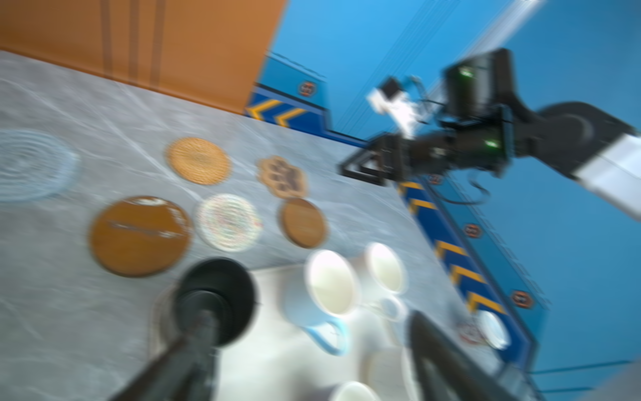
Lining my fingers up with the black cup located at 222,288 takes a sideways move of 11.4 centimetres left.
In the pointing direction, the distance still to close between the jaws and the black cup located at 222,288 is 15.1 centimetres.
